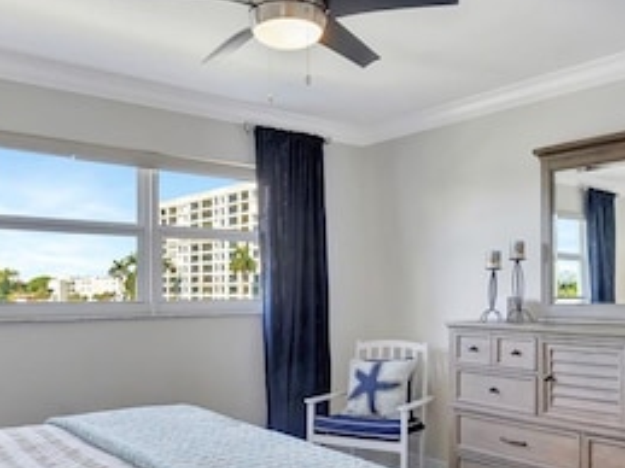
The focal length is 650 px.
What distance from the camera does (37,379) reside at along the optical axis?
11.0ft

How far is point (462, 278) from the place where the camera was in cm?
424

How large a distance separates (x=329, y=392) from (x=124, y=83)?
7.65 feet

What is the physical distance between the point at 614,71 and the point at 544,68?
13.9 inches

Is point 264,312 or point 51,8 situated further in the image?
point 264,312

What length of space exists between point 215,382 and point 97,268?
3.23ft

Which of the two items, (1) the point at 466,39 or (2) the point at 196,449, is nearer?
(2) the point at 196,449

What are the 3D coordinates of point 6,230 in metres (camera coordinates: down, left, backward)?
(0.00, 1.62, -3.48)

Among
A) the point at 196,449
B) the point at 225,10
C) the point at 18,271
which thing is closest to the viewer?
the point at 196,449

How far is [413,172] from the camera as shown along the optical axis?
15.3 ft

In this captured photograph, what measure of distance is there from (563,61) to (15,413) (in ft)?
11.1

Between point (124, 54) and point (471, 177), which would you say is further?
point (471, 177)

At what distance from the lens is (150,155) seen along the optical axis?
153 inches

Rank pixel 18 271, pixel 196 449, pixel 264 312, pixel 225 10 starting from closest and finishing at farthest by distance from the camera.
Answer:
1. pixel 196 449
2. pixel 225 10
3. pixel 18 271
4. pixel 264 312

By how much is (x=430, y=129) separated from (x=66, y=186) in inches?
93.3

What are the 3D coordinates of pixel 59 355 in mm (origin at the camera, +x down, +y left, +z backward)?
(675, 1363, -3450)

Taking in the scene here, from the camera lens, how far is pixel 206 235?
13.6ft

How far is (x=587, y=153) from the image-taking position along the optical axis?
140 inches

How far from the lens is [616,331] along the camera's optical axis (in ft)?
9.51

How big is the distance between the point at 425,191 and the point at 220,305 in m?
1.62

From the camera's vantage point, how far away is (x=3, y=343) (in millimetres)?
3307

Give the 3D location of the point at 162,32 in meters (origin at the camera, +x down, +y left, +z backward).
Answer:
(-0.90, 0.69, -3.15)

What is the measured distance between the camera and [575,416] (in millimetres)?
2965
